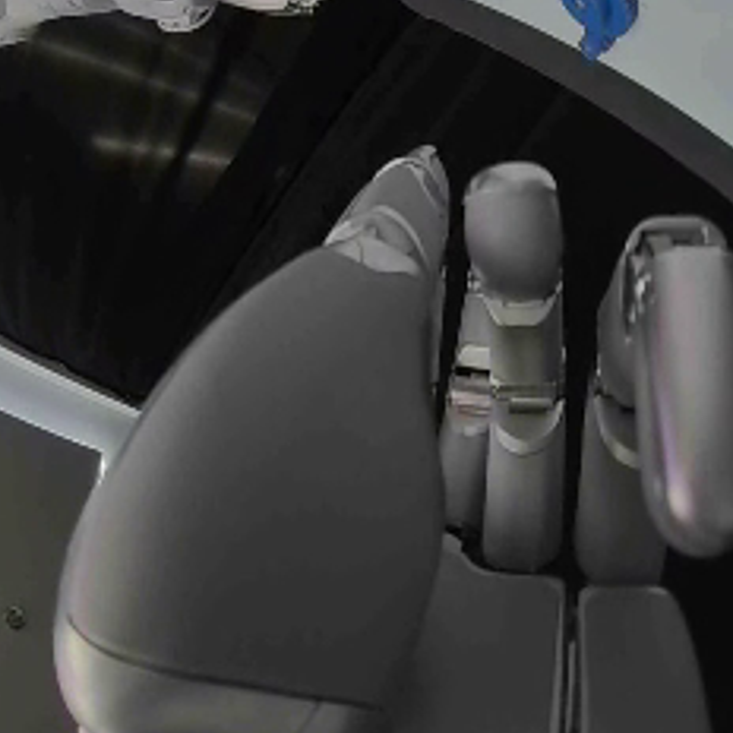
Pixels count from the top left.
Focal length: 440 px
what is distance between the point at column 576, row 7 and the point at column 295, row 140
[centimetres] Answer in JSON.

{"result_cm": 74.3}

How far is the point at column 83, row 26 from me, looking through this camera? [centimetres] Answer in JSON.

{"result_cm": 61.3}

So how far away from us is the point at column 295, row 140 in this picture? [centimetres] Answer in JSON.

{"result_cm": 85.5}

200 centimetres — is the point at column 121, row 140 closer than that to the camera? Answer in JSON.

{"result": true}

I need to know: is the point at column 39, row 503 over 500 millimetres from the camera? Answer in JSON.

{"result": true}

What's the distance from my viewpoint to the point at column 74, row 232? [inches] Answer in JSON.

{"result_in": 35.9}

